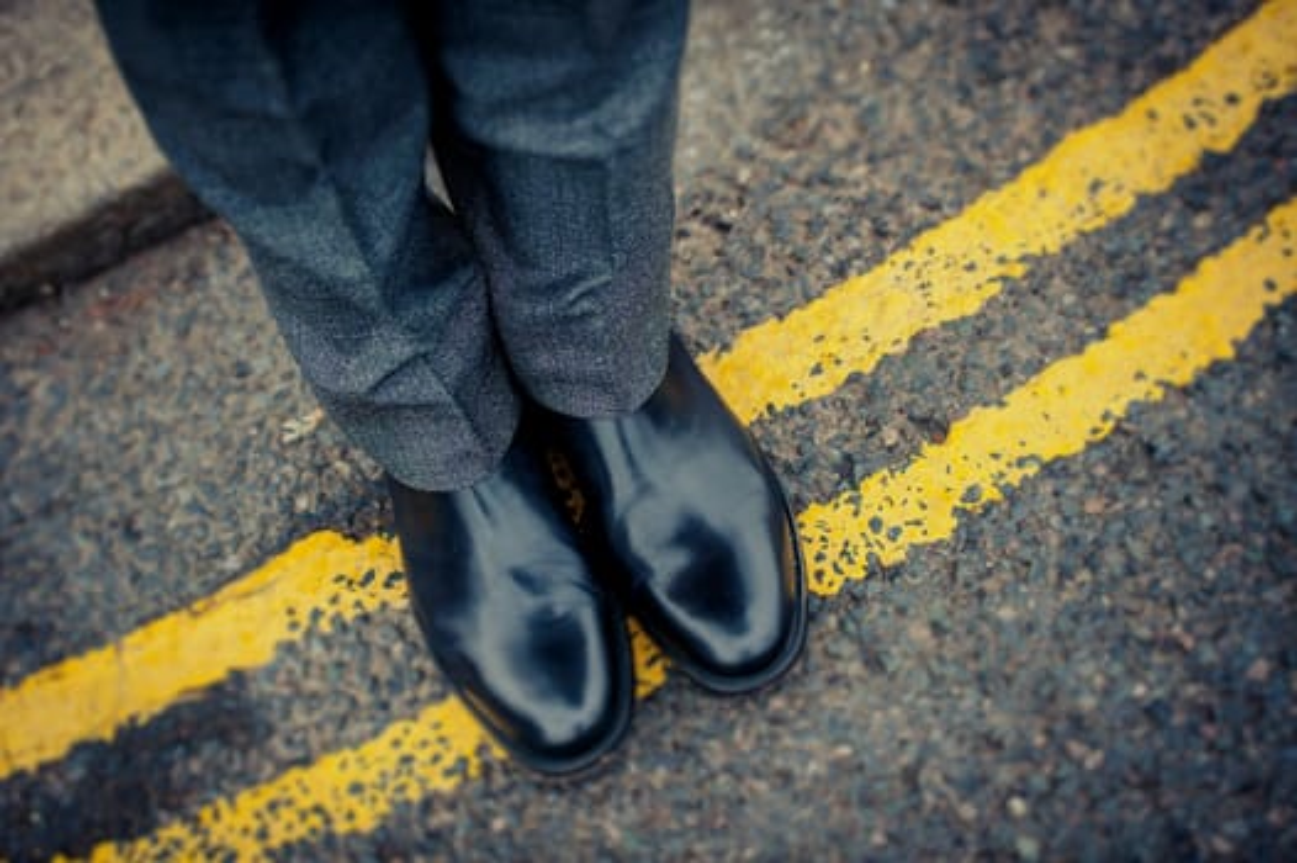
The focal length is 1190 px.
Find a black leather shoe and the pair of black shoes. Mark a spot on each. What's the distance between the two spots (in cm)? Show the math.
Black leather shoe: at (694, 531), depth: about 66.7 cm
Pair of black shoes: at (622, 558), depth: about 67.5 cm
Offset in the image plane: about 4.3 cm
Depth offset = 67.5 - 66.7 = 0.8 cm
Total distance = sqrt(offset in the image plane^2 + depth offset^2) = sqrt(4.3^2 + 0.8^2) = 4.4 cm
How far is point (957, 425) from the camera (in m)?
0.737
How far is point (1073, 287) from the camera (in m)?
0.762
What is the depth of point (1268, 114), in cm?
79.4
